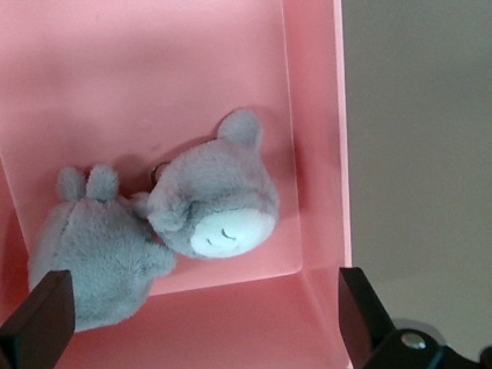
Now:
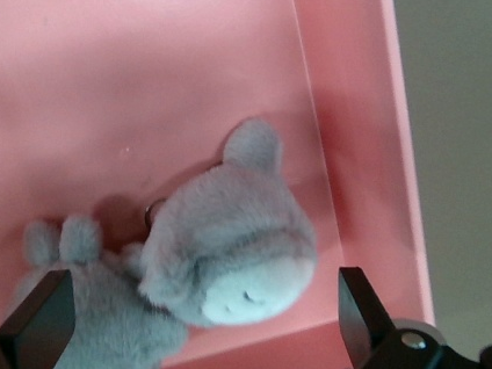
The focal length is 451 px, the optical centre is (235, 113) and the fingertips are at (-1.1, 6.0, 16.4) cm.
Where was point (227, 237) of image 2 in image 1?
[215, 189]
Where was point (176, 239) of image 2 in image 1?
[179, 187]
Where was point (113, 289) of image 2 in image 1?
[124, 222]
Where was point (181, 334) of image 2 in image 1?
[171, 260]
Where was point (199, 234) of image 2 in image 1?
[195, 185]
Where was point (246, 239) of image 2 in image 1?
[228, 192]
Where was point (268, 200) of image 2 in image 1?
[247, 168]
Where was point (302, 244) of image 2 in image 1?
[267, 203]
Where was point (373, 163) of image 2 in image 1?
[325, 154]
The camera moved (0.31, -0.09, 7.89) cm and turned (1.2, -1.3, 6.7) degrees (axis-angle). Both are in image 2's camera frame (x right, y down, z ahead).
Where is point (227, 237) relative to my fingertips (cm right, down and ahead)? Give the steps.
In image 1: (215, 189)
Lens distortion: small
Corrected for the turn = (215, 189) rotated by (-1.2, 1.3, -6.7) degrees = (235, 200)
Disparity in y = 200 - 237 = -37 px
Pixels from centre = 200 - 113 = 87 px
Depth = (focal length * move down - pixels from centre * move ahead) / disparity = (451 * (-0.09) - 87 * 7.89) / (-37) = (-40.59 - 686.43) / (-37) = -727.02 / (-37) = 19.6 cm
Right of the camera = (x - centre x) * depth / focal length = (227 - 235) * 19.6 / 451 = -0.3 cm
Down from the camera = (y - centre y) * depth / focal length = (237 - 113) * 19.6 / 451 = 5.4 cm
From the fingertips = (right, down, depth) - fingertips = (-0.3, 5.4, 19.6) - (-1.1, 6.0, 16.4) = (0.8, -0.6, 3.2) cm
Between the fingers? no
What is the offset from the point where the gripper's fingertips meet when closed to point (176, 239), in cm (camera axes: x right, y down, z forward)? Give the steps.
In image 1: (179, 187)
Lens distortion: small
Corrected for the turn = (179, 187) rotated by (-1.2, 1.3, -6.7) degrees = (199, 202)
Disparity in y = 202 - 239 = -37 px
Pixels from centre = 202 - 113 = 89 px
Depth = (focal length * move down - pixels from centre * move ahead) / disparity = (451 * (-0.09) - 89 * 7.89) / (-37) = (-40.59 - 702.21) / (-37) = -742.8 / (-37) = 20.1 cm
Right of the camera = (x - centre x) * depth / focal length = (176 - 235) * 20.1 / 451 = -2.6 cm
Down from the camera = (y - centre y) * depth / focal length = (239 - 113) * 20.1 / 451 = 5.6 cm
From the fingertips = (right, down, depth) - fingertips = (-2.6, 5.6, 20.1) - (-1.1, 6.0, 16.4) = (-1.5, -0.4, 3.7) cm
Between the fingers? no
